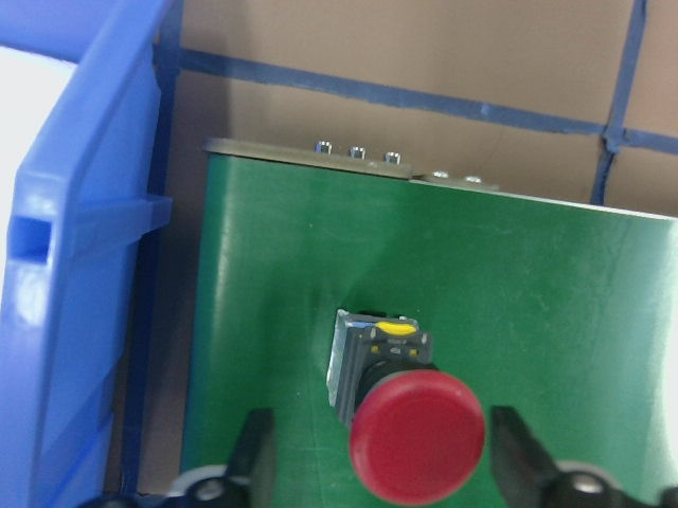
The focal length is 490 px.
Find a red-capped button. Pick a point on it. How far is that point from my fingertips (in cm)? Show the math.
Where the fingertips would meet: pixel (379, 431), depth ≈ 16.0 cm
Red-capped button: pixel (417, 431), depth ≈ 13.9 cm
Ahead = object depth - fingertip depth = 13.9 - 16.0 = -2.1 cm
Right of the fingertips ≈ 0.9 cm
Down from the fingertips ≈ -0.8 cm
Total distance = √(ahead² + right² + down²) = √((-2.1)² + 0.9² + (-0.8)²) = 2.4 cm
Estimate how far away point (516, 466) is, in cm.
13.1
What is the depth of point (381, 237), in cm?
19.9
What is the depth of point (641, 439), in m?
0.234
